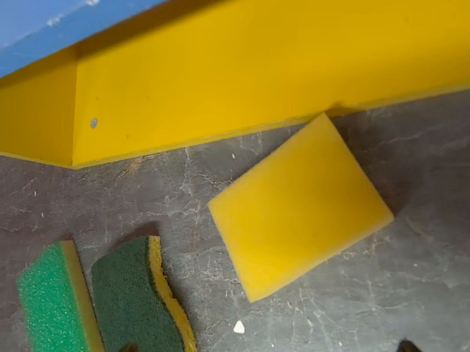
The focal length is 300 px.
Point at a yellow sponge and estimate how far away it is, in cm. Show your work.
Pixel: (303, 205)
Opposite edges: (229, 252), (358, 166)
Span in the image = √((358 − 229)² + (252 − 166)²) = 155 px
True span ≈ 9.4 cm
Depth = focal length × true span ÷ span in the image = 300 × 9.4 ÷ 155 = 18.2 cm
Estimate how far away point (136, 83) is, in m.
0.281
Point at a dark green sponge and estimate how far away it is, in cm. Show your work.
Pixel: (138, 310)
Opposite edges: (101, 335), (180, 306)
Span in the image = √((180 − 101)² + (335 − 306)²) = 84 px
True span ≈ 6.9 cm
Depth = focal length × true span ÷ span in the image = 300 × 6.9 ÷ 84 = 24.6 cm
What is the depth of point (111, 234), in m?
0.289
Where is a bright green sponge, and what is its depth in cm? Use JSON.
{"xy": [51, 285], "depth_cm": 28.6}
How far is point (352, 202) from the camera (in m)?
0.169
